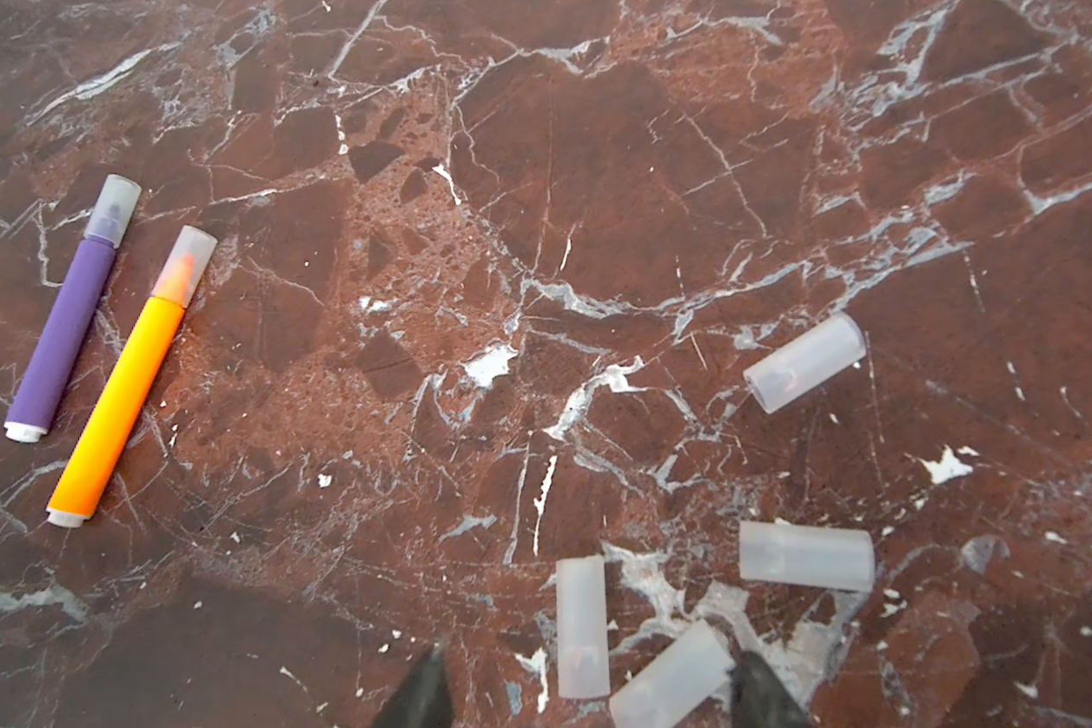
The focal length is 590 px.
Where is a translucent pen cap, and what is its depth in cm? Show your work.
Pixel: (113, 210)
Endpoints: (101, 239), (125, 179)
Span in the image = √((125 − 101)² + (239 − 179)²) = 65 px
Real span ≈ 3.4 cm
Depth = focal length × real span ÷ span in the image = 590 × 3.4 ÷ 65 = 30.9 cm
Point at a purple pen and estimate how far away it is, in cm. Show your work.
Pixel: (32, 409)
Endpoints: (20, 441), (123, 177)
Span in the image = √((123 − 20)² + (441 − 177)²) = 283 px
Real span ≈ 13.7 cm
Depth = focal length × real span ÷ span in the image = 590 × 13.7 ÷ 283 = 28.6 cm
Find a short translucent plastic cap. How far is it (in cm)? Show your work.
Pixel: (825, 558)
Endpoints: (740, 550), (874, 562)
Span in the image = √((874 − 740)² + (562 − 550)²) = 135 px
Real span ≈ 3.6 cm
Depth = focal length × real span ÷ span in the image = 590 × 3.6 ÷ 135 = 15.7 cm
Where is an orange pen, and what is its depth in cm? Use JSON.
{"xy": [73, 503], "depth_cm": 24.6}
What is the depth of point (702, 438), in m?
0.198
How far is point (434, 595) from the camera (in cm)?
20.3
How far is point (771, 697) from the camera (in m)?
0.080
